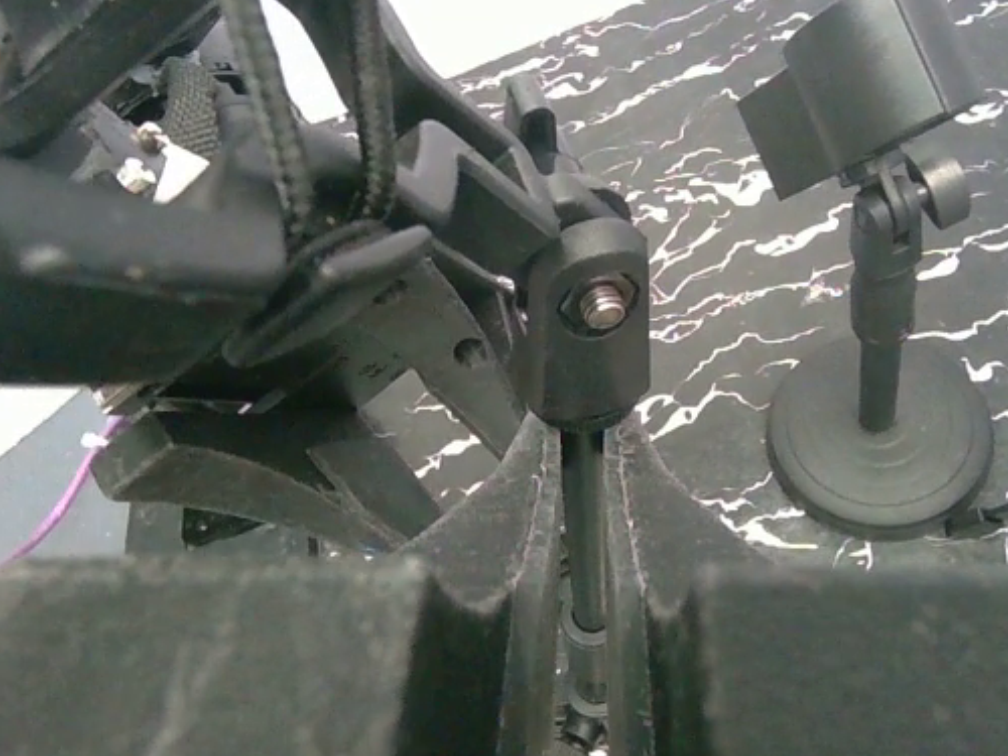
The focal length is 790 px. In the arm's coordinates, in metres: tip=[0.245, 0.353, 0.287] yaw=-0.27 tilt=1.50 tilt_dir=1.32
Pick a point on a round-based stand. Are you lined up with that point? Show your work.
Round-based stand: at (890, 484)
Going straight down, the gripper lands at: (585, 427)
Offset right in the picture ≈ 0.082 m
Offset up in the picture ≈ 0.089 m (measured in the arm's xy plane; from this camera angle, the point appears below the landing spot)
Picture right, in the arm's axes = (cos(yaw), sin(yaw)) = (cos(-0.27), sin(-0.27)) = (0.964, -0.267)
Picture up, in the arm's axes = (-sin(yaw), cos(yaw)) = (0.267, 0.964)
Move = offset right × picture right + offset up × picture up = 0.082 × (0.964, -0.267) + 0.089 × (0.267, 0.964) = (0.103, 0.064) m
New position = tip + move = (0.245, 0.353) + (0.103, 0.064) = (0.348, 0.417) m
Length of the move = √(0.103² + 0.064²) = 0.121 m
Lined up (within 0.02 m)? 0.121 ≥ 0.02, so no
